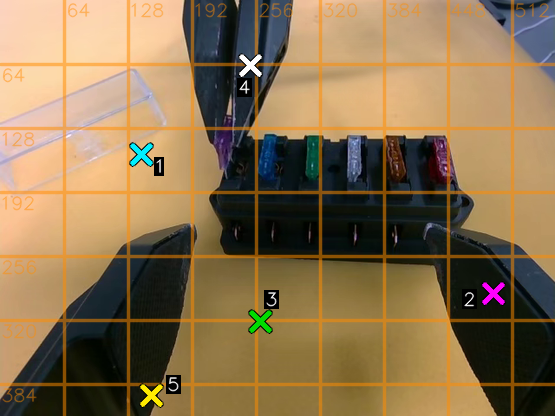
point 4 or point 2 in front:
point 2
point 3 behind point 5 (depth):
0.062m
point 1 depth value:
0.198m
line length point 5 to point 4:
0.096m
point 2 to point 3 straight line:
0.085m
